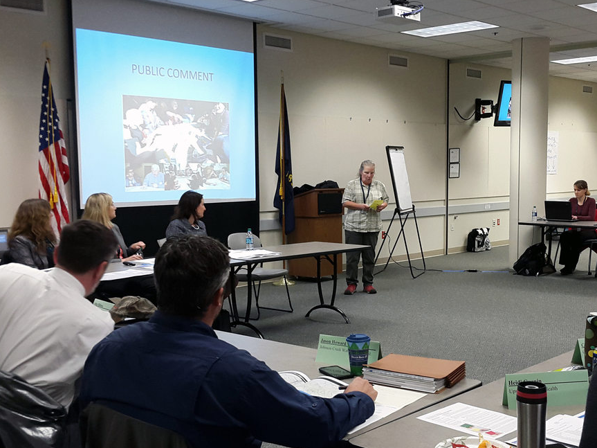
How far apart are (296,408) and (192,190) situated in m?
6.14

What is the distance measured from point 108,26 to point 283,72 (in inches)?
101

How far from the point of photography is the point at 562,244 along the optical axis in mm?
9312

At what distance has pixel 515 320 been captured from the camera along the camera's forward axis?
6493 mm

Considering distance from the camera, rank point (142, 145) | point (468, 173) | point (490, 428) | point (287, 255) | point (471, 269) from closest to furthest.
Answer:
1. point (490, 428)
2. point (287, 255)
3. point (142, 145)
4. point (471, 269)
5. point (468, 173)

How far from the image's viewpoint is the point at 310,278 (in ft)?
28.7

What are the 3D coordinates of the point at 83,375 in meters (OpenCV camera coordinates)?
(-0.55, 0.39, 1.72)

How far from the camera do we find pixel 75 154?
21.5 feet

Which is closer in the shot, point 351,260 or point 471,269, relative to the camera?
point 351,260

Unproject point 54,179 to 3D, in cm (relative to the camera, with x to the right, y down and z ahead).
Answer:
(-227, -41, 625)

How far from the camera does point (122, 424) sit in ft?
4.96

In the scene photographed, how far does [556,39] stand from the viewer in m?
9.78

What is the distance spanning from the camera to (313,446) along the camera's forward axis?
168 cm

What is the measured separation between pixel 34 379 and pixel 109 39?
207 inches

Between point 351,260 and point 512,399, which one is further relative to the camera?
point 351,260

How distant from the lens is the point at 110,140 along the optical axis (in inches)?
267

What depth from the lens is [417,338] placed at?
5713 millimetres

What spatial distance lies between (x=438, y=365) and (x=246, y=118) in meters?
6.06

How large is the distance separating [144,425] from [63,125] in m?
5.54

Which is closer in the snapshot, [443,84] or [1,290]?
[1,290]

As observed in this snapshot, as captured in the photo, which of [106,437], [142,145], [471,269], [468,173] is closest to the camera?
[106,437]

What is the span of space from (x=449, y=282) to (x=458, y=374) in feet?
21.2

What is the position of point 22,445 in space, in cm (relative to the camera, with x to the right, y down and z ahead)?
(-80, 64, 195)
